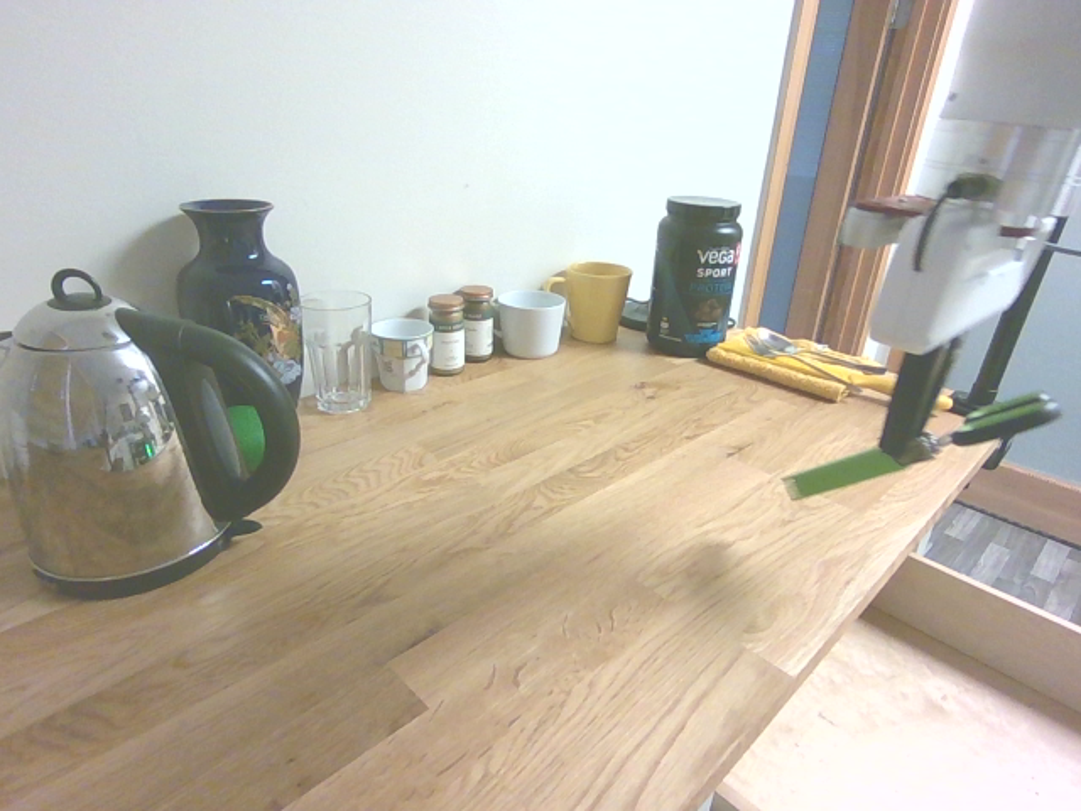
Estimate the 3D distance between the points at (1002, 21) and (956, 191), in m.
0.099
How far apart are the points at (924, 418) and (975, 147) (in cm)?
19.1
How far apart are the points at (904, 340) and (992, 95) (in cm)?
14.6
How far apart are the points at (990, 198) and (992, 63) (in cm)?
7.4
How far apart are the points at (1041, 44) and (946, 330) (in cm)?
15.7
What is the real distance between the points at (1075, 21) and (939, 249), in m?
0.129
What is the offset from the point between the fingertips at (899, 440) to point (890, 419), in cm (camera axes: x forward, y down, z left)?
-1.2, -1.6, 1.3
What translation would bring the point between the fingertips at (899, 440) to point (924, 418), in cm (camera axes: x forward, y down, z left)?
-1.5, -1.7, -1.1
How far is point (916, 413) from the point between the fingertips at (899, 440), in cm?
3.6
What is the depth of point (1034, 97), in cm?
36.2
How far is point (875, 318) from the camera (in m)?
0.393
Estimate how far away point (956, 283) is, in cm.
37.9
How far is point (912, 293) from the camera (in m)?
0.376
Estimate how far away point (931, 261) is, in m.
0.367
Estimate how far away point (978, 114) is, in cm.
37.9
